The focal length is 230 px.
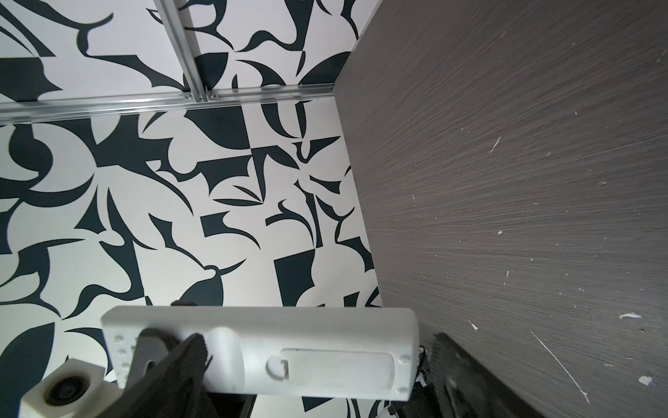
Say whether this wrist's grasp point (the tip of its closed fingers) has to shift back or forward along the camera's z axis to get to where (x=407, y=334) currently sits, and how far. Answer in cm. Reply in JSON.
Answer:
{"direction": "forward", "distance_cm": 2.7}

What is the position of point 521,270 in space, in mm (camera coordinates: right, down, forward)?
(278, 76, 321)

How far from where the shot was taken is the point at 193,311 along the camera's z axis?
13.5 centimetres

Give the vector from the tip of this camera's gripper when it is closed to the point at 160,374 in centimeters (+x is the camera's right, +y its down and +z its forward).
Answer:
(-4.5, -0.6, -2.6)

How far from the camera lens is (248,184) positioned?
70.9 centimetres

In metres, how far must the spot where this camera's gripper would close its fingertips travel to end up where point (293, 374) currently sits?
0.047

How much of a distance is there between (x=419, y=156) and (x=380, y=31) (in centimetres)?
26.3

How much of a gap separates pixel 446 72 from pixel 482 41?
0.195 feet

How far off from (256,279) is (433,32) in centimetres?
66.6

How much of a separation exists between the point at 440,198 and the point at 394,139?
0.166 metres

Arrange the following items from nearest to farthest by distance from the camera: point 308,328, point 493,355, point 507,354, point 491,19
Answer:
point 308,328, point 491,19, point 507,354, point 493,355

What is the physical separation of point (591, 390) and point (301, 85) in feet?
2.765

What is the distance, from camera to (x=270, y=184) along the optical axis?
0.726 meters

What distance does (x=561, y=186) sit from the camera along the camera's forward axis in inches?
10.38

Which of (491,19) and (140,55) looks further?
(140,55)

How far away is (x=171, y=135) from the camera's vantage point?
0.662m

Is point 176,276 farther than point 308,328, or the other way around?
point 176,276

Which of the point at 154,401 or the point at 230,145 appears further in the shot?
the point at 230,145

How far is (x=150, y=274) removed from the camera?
61.6 cm

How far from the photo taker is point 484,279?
376mm

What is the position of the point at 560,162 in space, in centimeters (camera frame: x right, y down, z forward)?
(27.0, -5.1, 26.0)

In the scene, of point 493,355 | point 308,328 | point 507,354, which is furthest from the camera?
point 493,355

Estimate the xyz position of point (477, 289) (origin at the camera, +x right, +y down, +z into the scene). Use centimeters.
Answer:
(26.7, 12.4, 39.3)

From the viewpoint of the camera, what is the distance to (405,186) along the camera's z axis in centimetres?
51.0

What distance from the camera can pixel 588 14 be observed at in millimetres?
220

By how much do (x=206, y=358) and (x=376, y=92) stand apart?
579mm

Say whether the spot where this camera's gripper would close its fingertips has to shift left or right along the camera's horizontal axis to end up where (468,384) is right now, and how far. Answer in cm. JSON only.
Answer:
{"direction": "right", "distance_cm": 4.7}
